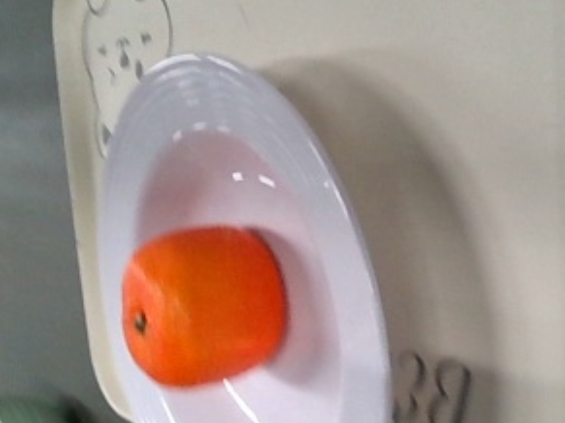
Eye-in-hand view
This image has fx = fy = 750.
Query: Say the depth of the orange. I need it in centimetres. Tell me briefly.
Result: It's about 29.9 centimetres away.
Query: 2.8 centimetres: is the orange wider than that? Answer yes or no.
Result: yes
